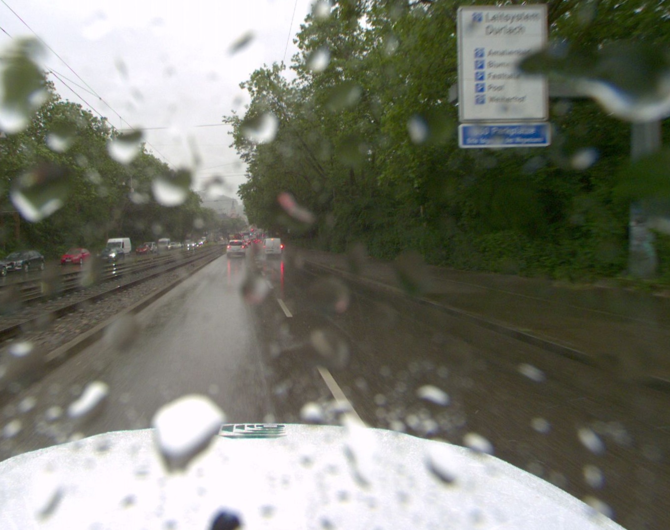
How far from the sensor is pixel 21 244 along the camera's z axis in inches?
1604

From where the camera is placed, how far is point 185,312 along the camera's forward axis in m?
9.91

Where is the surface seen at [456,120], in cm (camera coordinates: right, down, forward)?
(244, -303, 1081)

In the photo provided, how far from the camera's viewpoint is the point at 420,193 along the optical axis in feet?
74.5

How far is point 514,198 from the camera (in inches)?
628

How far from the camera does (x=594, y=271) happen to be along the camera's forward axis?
1364cm

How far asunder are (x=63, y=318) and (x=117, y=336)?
2.10 meters

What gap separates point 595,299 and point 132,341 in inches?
454

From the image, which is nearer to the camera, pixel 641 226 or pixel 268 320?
pixel 268 320

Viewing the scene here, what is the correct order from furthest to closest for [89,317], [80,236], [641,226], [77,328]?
[80,236], [641,226], [89,317], [77,328]

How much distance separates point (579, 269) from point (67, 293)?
13721 millimetres

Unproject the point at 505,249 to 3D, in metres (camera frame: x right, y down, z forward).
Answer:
(5.29, -0.52, 17.21)

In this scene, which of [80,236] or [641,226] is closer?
[641,226]

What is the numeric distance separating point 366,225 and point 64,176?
24256 mm

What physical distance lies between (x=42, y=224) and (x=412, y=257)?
37160mm

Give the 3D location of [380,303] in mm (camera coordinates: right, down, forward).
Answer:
(917, 864, 11727)

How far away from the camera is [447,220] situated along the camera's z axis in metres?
21.3

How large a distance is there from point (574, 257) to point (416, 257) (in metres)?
11.6

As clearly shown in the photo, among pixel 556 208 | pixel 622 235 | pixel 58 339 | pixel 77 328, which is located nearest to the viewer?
pixel 58 339

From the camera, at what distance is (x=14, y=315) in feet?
29.6

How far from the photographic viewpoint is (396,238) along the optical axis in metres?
28.7

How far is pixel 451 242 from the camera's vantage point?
2131 cm
